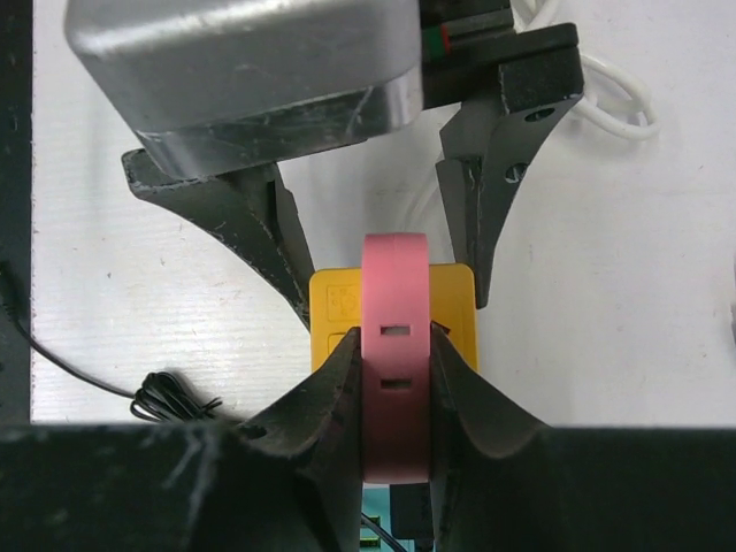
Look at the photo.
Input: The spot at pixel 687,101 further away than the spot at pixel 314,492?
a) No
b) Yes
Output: b
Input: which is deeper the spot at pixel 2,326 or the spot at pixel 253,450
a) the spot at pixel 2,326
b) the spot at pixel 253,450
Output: a
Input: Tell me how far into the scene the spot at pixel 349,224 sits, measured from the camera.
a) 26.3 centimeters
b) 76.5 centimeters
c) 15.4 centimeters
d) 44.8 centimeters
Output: a
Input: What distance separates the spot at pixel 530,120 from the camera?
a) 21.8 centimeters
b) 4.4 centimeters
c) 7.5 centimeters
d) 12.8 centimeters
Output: d
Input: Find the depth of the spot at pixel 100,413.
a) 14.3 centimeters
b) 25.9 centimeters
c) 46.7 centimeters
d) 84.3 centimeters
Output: b
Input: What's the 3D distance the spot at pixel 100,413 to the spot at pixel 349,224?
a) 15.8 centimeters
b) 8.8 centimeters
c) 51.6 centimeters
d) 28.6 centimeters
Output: a
